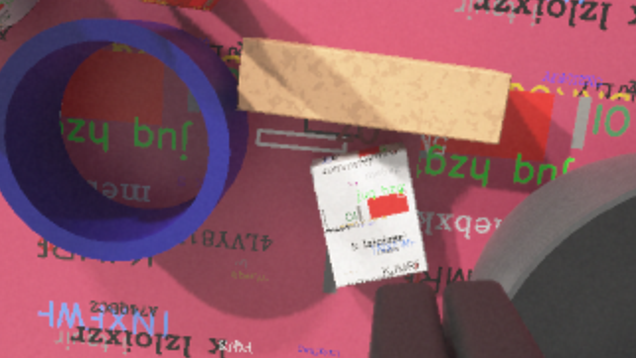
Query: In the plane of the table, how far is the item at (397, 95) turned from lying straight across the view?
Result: 7°
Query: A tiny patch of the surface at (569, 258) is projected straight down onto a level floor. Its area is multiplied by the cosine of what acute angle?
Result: 0°
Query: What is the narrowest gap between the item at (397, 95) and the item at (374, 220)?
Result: 0.9cm
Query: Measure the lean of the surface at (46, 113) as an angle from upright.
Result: 0°
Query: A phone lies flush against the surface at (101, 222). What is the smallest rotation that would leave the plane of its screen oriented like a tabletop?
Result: 90°
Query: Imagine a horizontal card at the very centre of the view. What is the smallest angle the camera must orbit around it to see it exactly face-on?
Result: 13°
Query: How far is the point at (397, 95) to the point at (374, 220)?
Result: 5.7cm
